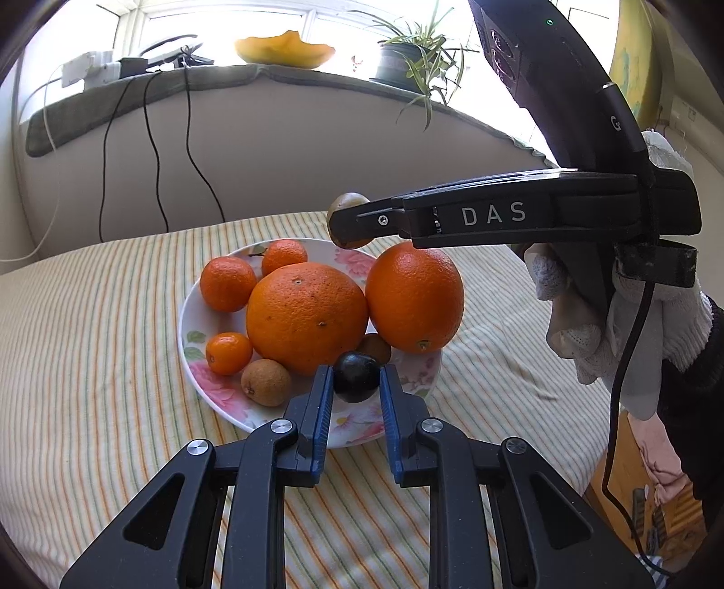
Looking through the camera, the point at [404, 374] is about 17.4 cm away.
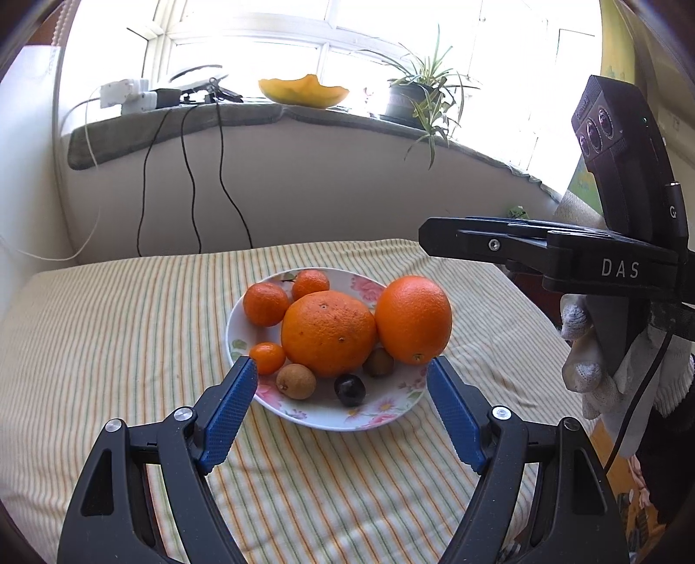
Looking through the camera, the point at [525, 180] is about 66.7 cm away.
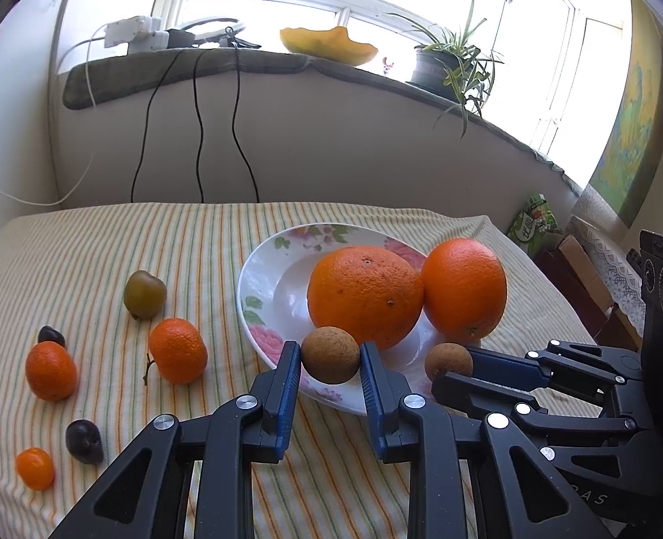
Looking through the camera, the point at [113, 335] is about 14.2 cm away.
